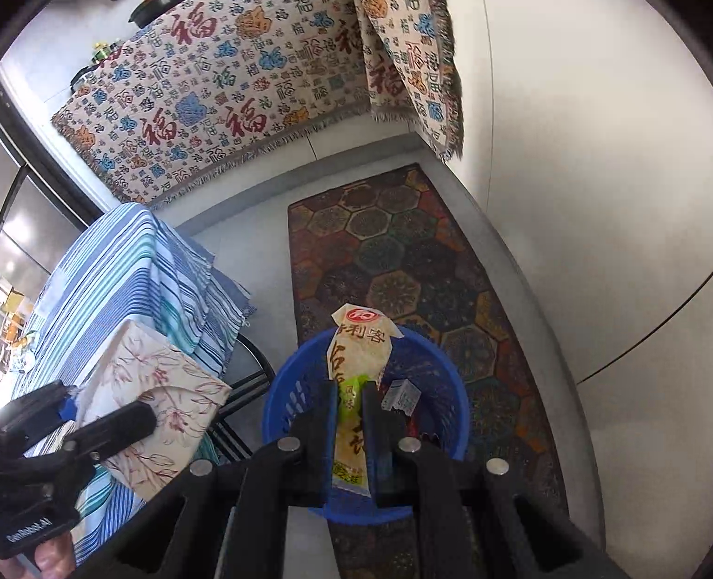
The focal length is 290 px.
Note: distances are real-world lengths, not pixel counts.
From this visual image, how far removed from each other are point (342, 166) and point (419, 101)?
413mm

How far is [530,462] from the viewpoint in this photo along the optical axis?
1.257 ft

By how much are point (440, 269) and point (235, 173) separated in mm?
686

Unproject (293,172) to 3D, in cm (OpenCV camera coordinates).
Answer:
(-20.3, -38.8, 87.1)

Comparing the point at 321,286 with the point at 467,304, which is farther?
the point at 321,286

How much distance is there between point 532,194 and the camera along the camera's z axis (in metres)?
0.364

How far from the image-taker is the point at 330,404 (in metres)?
0.097

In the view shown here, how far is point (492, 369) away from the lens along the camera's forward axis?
50.0cm

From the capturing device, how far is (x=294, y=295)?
0.711 m

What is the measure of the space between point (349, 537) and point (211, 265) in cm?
61.5

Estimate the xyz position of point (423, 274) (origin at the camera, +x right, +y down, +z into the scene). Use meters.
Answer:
(0.154, -0.036, 0.652)

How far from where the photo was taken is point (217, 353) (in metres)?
0.396

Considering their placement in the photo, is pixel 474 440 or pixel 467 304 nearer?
pixel 474 440

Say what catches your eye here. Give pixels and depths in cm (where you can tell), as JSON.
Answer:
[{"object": "box", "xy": [167, 391]}, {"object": "patterned cloth", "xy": [223, 83], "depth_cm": 55.2}, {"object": "patterned hexagon rug", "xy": [399, 251], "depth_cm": 70.2}, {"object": "yellow snack wrapper", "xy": [357, 345], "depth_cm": 13.1}]

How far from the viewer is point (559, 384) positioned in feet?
1.444

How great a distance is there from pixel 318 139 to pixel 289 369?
70.6 cm

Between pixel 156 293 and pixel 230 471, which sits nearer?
pixel 230 471

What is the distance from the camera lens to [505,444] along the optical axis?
417 mm
